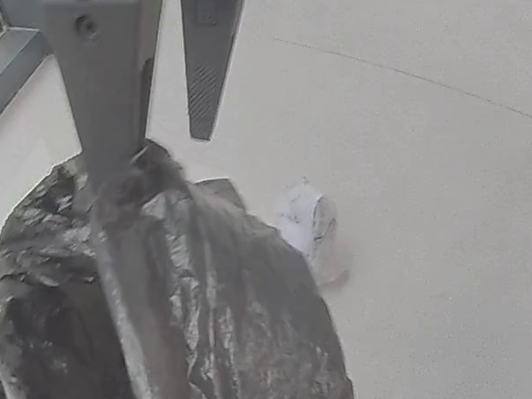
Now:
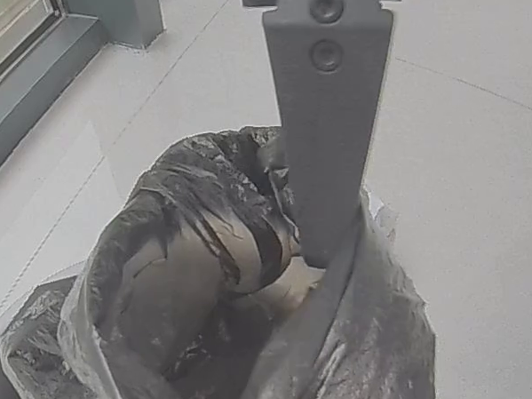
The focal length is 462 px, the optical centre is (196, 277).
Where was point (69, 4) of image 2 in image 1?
[9, 17]
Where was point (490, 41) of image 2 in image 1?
[426, 30]
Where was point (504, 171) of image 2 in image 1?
[443, 155]
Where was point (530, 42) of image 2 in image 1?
[465, 28]
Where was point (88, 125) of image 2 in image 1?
[34, 137]
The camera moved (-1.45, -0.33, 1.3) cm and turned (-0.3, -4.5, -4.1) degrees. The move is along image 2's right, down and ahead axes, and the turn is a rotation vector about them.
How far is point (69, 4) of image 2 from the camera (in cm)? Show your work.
Same point in image 1: (9, 17)
Lens distortion: too large to triangulate
Estimated depth ~ 68.9 cm
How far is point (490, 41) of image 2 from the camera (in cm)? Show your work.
Same point in image 1: (426, 30)
Lens distortion: too large to triangulate
Estimated depth ~ 68.6 cm
